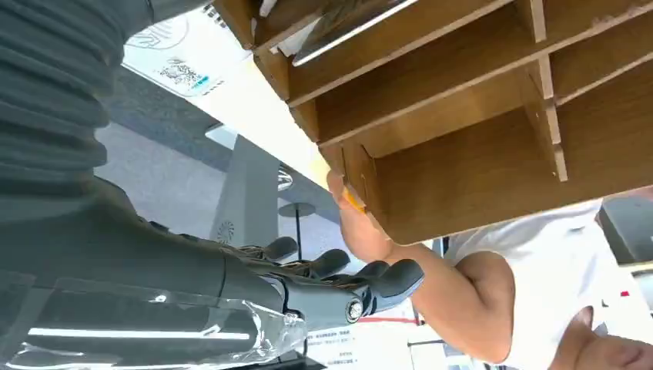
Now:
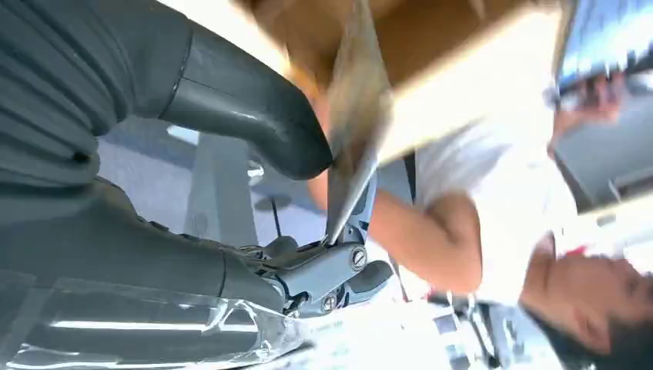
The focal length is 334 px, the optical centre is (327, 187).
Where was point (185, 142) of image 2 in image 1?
[222, 146]
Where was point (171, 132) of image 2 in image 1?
[208, 134]
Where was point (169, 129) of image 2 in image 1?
[207, 132]
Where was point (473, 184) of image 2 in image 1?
[512, 250]
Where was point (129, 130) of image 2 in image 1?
[169, 129]
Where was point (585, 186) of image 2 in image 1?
[624, 235]
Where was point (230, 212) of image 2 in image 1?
[257, 223]
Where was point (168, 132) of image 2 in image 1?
[205, 135]
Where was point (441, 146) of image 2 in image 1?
hidden
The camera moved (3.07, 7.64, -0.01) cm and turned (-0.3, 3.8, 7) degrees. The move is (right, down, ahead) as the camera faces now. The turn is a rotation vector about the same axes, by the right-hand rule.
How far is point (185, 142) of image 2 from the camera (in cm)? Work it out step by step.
Match in image 1: (222, 146)
Lens distortion: small
Without the rotation = (222, 146) rotated by (0.3, -3.8, -7) degrees = (193, 158)
Shift in y = 158 - 142 = 16 px
Pixels from centre = 158 - 187 = -29 px
Depth = (focal length * move down - pixels from centre * move ahead) / shift = (334 * 7.64 - (-29) * (-0.01)) / 16 = (2551.76 - 0.29) / 16 = 2551.47 / 16 = 159.5 cm
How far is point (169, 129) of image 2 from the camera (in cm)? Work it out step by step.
Match in image 1: (207, 132)
Lens distortion: small
Without the rotation = (207, 132) rotated by (0.3, -3.8, -7) degrees = (175, 146)
Shift in y = 146 - 129 = 17 px
Pixels from centre = 146 - 187 = -41 px
Depth = (focal length * move down - pixels from centre * move ahead) / shift = (334 * 7.64 - (-41) * (-0.01)) / 17 = (2551.76 - 0.41) / 17 = 2551.35 / 17 = 150.1 cm
